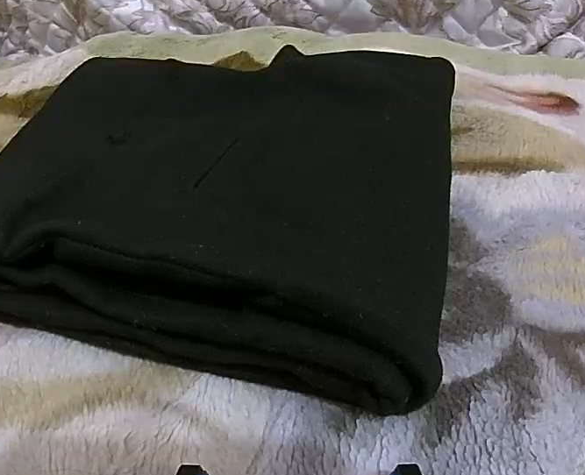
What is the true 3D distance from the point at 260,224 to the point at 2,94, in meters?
0.32 meters

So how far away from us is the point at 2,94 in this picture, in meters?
0.36 meters

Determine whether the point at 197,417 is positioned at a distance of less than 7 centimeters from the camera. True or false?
false

